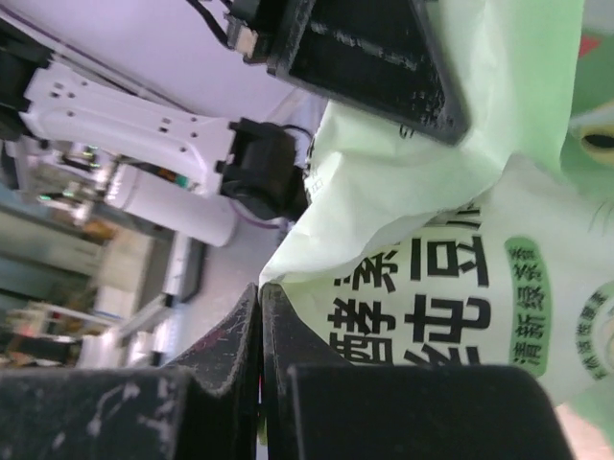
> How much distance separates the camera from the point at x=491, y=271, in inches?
6.9 in.
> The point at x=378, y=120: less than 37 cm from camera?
Yes.
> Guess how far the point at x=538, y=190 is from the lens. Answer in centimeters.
18.7 cm.
